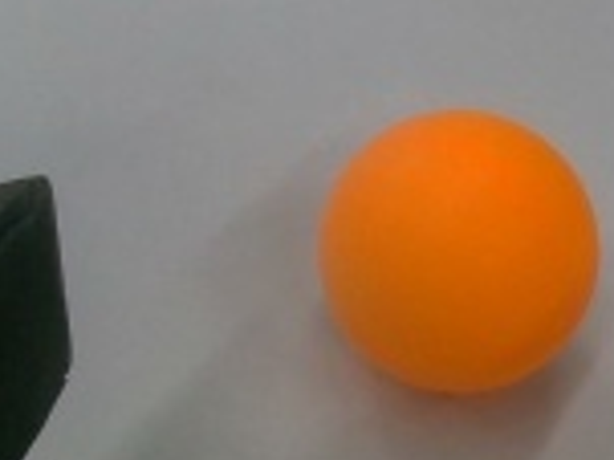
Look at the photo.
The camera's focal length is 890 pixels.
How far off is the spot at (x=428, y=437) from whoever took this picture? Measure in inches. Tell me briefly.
Close to 5.2 inches.
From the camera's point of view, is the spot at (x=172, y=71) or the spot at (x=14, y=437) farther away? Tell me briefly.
The spot at (x=172, y=71).
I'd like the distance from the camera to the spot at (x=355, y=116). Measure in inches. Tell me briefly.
Close to 6.7 inches.
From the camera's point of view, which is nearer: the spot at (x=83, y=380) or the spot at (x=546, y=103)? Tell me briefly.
The spot at (x=83, y=380), by the look of it.
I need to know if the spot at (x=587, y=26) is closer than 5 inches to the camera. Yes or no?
No.
